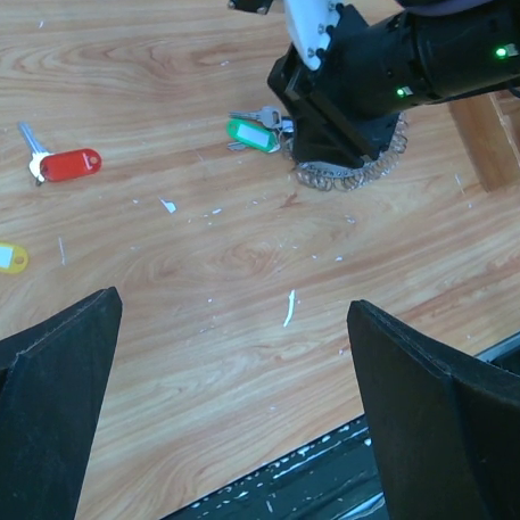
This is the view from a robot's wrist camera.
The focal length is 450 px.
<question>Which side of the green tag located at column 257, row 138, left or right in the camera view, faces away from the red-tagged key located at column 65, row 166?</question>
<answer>right</answer>
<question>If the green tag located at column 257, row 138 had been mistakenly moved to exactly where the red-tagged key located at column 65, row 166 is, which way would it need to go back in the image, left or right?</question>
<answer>right</answer>
